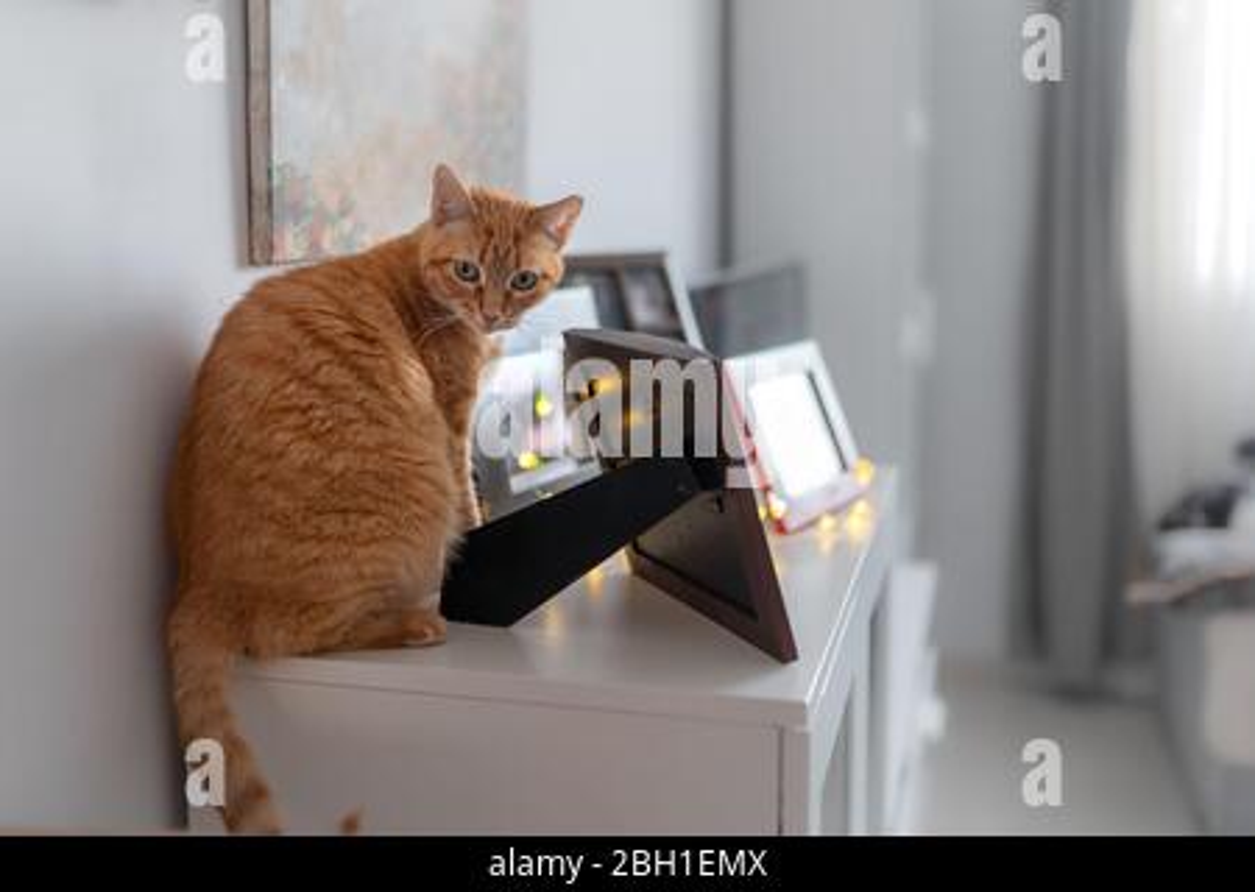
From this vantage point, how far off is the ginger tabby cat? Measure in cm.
162 cm from the camera.
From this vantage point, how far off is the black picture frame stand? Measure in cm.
167 cm from the camera.
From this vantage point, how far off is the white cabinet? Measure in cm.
155 cm from the camera.
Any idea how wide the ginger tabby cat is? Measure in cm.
It's about 24 cm across.
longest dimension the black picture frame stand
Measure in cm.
close to 24 cm
